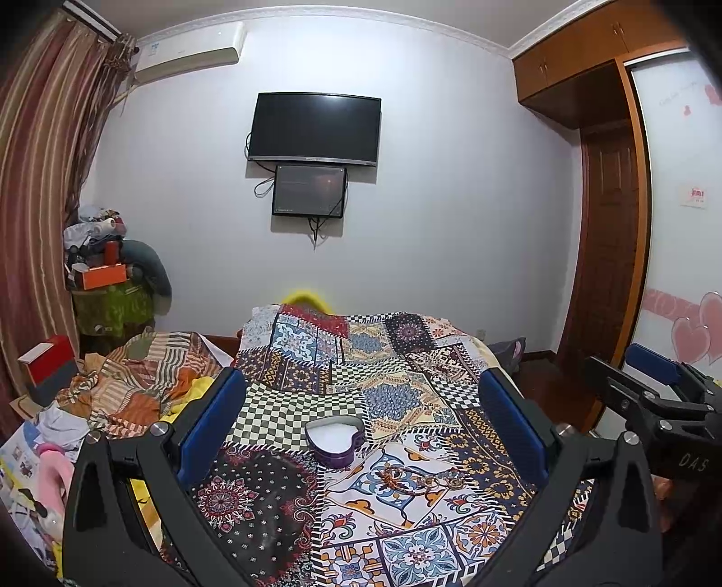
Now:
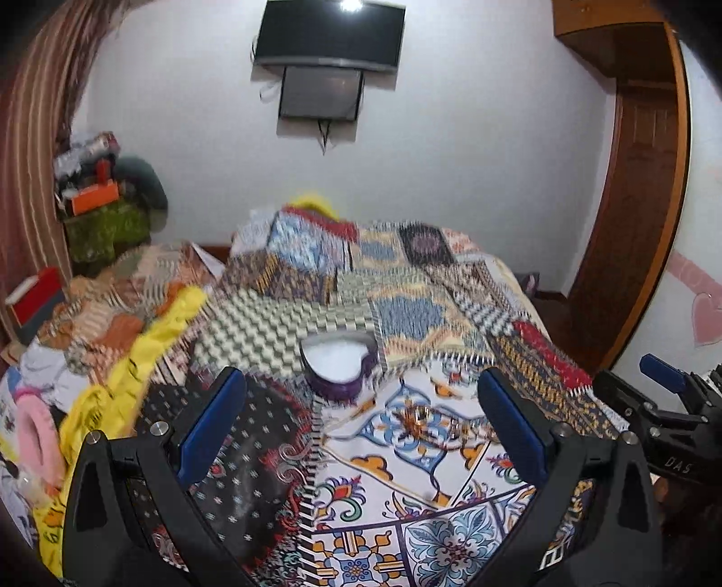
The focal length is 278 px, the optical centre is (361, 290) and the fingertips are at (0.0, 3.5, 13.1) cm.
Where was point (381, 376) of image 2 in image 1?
[368, 449]
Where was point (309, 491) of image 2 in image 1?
[317, 524]
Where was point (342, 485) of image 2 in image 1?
[339, 518]
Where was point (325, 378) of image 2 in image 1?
[325, 451]
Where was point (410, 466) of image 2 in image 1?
[387, 505]
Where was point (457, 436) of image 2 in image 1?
[423, 486]
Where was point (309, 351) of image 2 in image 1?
[312, 432]
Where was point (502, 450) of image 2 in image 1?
[457, 493]
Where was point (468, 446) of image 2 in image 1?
[431, 492]
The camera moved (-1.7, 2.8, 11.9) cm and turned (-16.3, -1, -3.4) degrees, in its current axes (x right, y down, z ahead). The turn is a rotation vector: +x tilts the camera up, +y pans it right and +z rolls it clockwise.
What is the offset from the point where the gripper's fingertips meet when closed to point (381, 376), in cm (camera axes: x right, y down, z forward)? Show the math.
In image 1: (368, 449)
Lens distortion: too large to triangulate
Depth ≈ 33.7 cm
Right of the camera ≈ 2.5 cm
Down from the camera ≈ 10.8 cm
Offset = (right, down, depth) - fingertips = (2.5, 10.8, 33.7) - (0.0, 3.5, 13.1) = (2.5, 7.3, 20.6) cm
Between the fingers? no
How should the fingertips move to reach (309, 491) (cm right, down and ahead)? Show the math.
In image 1: (317, 524)
Lens distortion: too large to triangulate
Depth ≈ 17.5 cm
Right of the camera ≈ -4.1 cm
Down from the camera ≈ 15.9 cm
Offset = (right, down, depth) - fingertips = (-4.1, 15.9, 17.5) - (0.0, 3.5, 13.1) = (-4.1, 12.4, 4.4) cm
Between the fingers? no
